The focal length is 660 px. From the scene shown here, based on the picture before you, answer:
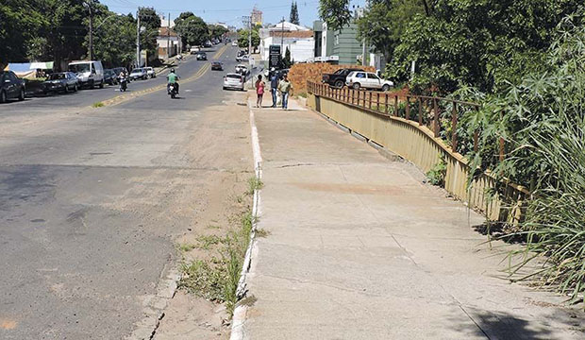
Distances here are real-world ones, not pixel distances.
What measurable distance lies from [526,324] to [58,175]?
887 cm

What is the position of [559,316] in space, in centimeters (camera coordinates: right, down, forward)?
(202, 111, 502)

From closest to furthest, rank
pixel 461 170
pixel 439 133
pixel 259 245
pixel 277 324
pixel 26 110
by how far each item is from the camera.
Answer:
pixel 277 324
pixel 259 245
pixel 461 170
pixel 439 133
pixel 26 110

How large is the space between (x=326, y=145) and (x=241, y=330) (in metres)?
12.5

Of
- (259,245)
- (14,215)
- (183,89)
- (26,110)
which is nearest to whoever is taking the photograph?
(259,245)

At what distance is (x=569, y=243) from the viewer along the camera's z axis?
214 inches

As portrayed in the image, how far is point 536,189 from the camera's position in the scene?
676 cm

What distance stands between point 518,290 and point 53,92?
1638 inches

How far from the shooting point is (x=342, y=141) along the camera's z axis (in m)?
18.4

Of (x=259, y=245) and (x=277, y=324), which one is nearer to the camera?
(x=277, y=324)

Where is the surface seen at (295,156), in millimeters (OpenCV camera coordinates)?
(73, -302, 14617)

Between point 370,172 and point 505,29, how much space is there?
4.30m

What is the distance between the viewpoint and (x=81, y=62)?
2095 inches

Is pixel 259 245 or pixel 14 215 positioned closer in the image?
pixel 259 245

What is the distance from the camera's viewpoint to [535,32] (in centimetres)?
1351

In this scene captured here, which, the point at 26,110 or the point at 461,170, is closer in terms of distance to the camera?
the point at 461,170

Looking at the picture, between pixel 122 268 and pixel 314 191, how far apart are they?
4.56 meters

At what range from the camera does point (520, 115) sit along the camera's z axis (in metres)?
6.80

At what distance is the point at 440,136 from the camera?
38.8ft

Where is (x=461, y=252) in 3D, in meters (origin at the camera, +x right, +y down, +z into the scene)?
(1.81, 0.88, 7.08)

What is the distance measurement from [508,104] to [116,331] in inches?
187

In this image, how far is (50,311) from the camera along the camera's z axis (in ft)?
17.5

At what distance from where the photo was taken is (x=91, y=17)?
63.5m
